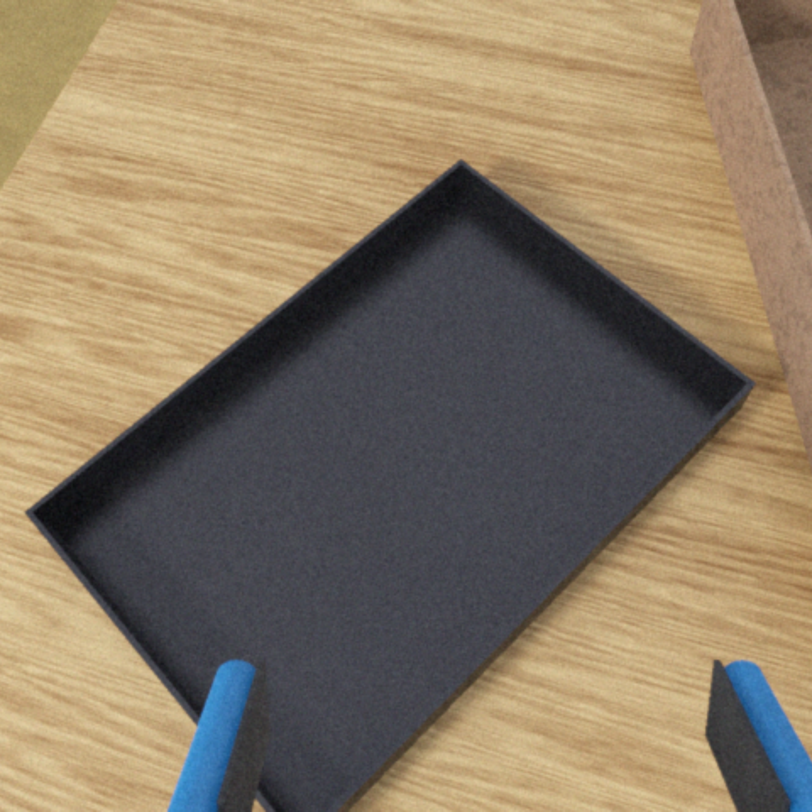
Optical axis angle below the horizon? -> 64 deg.
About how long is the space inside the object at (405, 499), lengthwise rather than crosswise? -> 20 cm.
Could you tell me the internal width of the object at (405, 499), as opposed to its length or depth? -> 14 cm.
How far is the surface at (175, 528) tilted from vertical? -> 90 deg.
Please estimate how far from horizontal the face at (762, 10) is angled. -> 90 deg.
